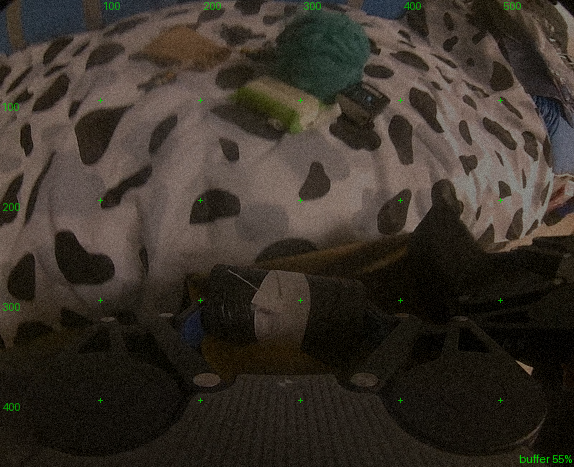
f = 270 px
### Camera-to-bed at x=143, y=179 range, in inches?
8.5 inches

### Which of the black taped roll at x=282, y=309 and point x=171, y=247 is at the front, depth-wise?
the black taped roll at x=282, y=309

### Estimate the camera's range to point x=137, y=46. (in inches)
11.6 inches

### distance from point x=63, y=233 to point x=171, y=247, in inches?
4.5 inches

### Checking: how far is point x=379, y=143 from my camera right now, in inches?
11.1 inches

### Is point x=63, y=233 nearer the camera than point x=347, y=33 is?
yes

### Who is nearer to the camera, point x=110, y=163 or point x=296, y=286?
point x=296, y=286

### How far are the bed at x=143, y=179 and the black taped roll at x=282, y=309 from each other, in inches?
7.2 inches

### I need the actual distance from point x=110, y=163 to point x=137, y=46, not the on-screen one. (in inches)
9.8 inches

